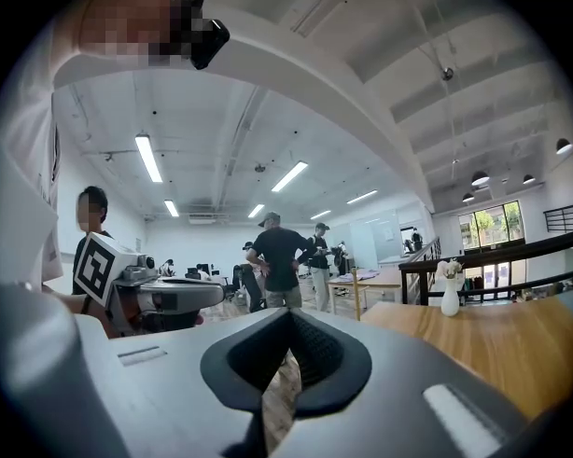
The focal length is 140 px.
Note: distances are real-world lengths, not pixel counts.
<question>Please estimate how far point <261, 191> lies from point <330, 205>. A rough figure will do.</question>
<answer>3.5 meters</answer>
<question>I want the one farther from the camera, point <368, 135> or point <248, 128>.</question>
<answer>point <248, 128></answer>
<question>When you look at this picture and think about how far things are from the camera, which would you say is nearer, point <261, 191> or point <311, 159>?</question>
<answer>point <311, 159></answer>
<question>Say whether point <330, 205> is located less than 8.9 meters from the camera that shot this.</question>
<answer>yes</answer>
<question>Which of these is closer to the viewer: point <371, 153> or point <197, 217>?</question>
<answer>point <371, 153></answer>
